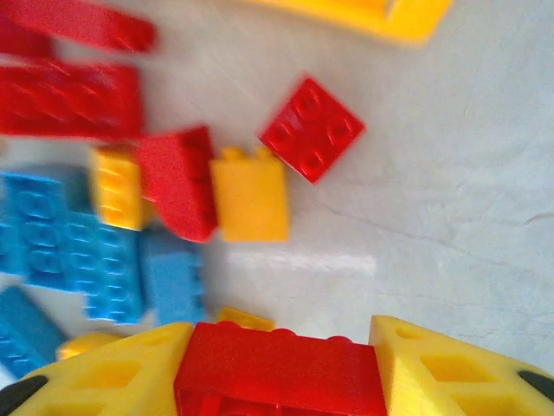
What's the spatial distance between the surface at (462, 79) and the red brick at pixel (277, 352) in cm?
Approximately 12.7 centimeters.
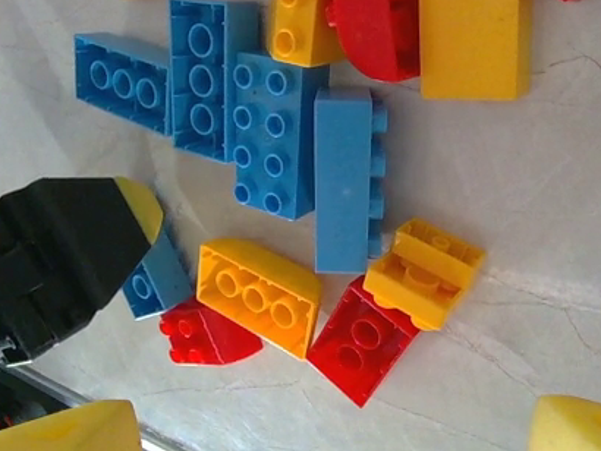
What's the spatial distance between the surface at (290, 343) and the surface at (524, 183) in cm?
Approximately 12.1 centimeters.
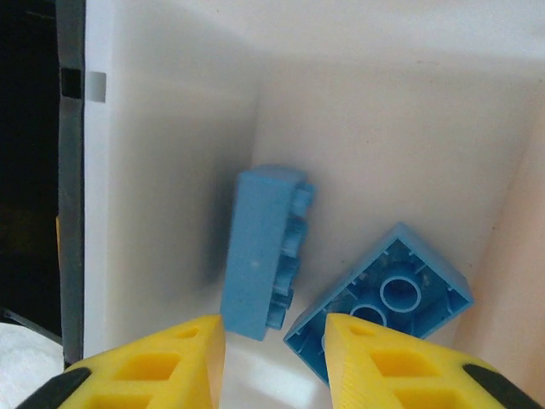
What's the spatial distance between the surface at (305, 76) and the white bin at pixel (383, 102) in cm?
Approximately 3.3 centimeters.
